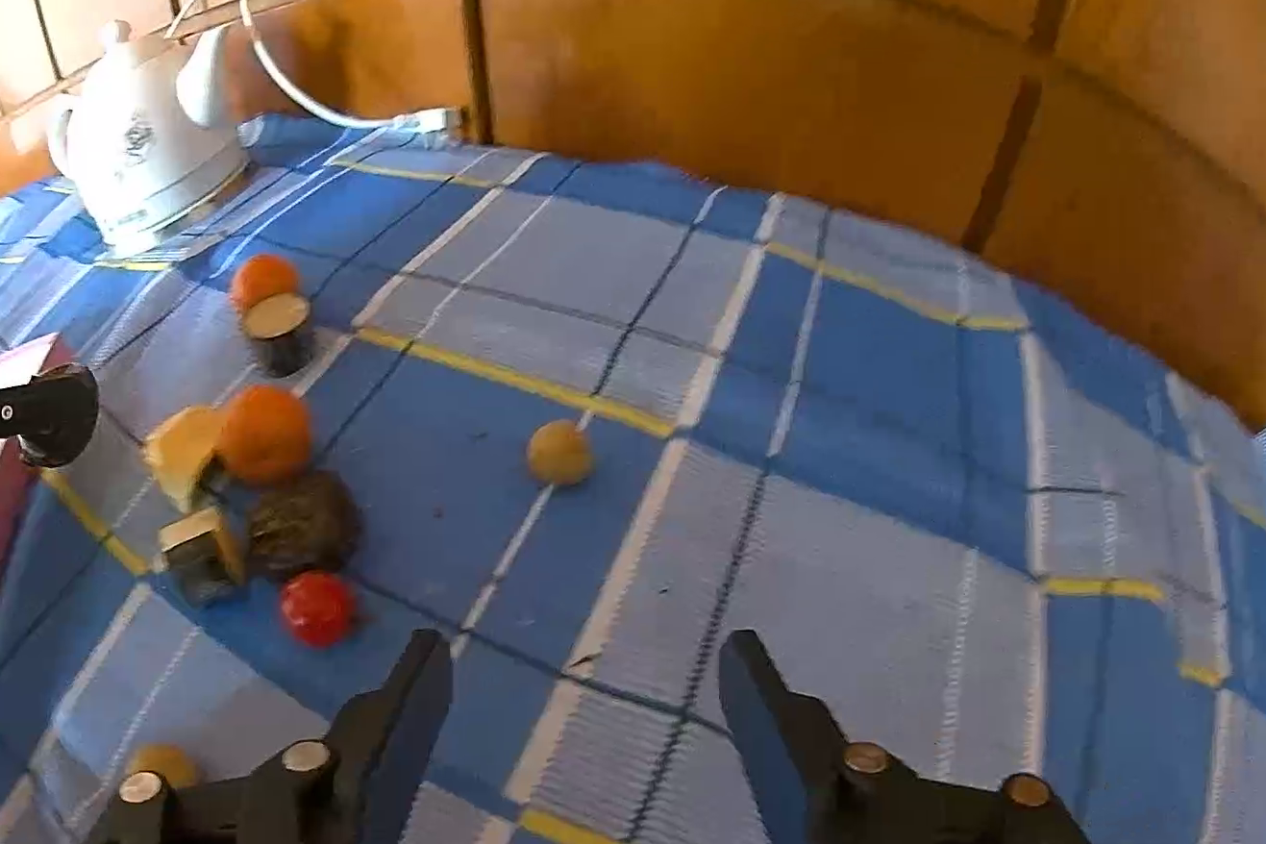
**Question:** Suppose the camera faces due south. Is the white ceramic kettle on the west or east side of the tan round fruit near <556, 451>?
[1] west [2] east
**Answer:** 2

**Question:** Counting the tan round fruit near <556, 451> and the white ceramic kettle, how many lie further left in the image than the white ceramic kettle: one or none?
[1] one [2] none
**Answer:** 2

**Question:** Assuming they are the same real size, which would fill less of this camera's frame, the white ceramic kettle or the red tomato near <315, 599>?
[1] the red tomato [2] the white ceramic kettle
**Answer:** 2

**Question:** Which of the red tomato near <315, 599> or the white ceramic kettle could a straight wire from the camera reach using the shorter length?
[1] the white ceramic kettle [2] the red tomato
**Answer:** 2

